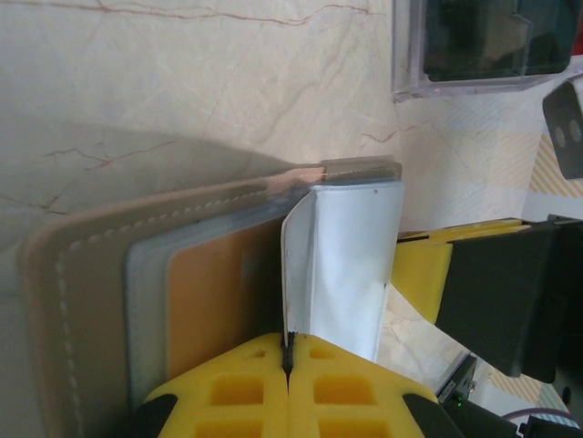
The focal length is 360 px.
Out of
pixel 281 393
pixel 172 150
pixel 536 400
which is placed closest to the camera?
pixel 281 393

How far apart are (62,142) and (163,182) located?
23 millimetres

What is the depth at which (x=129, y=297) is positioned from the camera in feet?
0.258

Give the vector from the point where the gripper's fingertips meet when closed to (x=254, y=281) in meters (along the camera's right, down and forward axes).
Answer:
(-0.010, -0.016, 0.017)

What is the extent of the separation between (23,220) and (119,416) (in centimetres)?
4.8

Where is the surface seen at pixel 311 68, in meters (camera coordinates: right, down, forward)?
(0.008, -0.049, 0.115)

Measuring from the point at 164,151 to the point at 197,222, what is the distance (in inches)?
0.75

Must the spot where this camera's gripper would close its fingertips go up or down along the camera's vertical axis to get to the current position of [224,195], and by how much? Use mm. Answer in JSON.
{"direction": "up", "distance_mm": 42}

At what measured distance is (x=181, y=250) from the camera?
0.283ft

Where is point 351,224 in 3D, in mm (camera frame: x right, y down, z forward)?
(25, 2, 140)

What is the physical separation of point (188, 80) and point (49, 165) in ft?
0.117

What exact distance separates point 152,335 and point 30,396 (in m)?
0.026

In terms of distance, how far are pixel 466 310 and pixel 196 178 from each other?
118mm

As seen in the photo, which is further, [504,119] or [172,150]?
[504,119]

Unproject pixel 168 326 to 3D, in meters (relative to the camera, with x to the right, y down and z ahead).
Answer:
(-0.028, 0.026, 0.086)

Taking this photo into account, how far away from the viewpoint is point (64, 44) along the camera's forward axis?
64 millimetres

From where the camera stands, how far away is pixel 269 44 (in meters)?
0.099

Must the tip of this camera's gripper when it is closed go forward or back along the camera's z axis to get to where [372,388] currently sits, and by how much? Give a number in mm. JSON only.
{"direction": "back", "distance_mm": 26}

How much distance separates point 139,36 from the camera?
0.241 feet

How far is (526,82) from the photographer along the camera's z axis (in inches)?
5.60

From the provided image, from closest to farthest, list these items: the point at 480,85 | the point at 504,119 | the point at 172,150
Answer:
the point at 172,150, the point at 480,85, the point at 504,119

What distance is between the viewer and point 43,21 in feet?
0.201

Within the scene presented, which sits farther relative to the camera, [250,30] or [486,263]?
[486,263]

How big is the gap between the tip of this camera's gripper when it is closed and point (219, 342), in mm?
21

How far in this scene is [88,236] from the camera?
72mm

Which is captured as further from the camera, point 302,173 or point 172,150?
point 302,173

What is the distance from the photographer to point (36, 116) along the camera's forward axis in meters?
0.064
